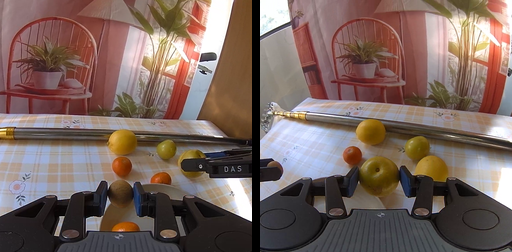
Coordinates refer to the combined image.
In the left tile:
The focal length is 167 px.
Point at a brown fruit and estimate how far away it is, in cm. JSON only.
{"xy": [120, 193], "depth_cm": 13.7}
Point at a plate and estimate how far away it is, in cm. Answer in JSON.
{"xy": [164, 187], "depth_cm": 27.8}
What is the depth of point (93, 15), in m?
0.522
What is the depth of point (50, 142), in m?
0.358
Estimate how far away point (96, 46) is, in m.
0.615
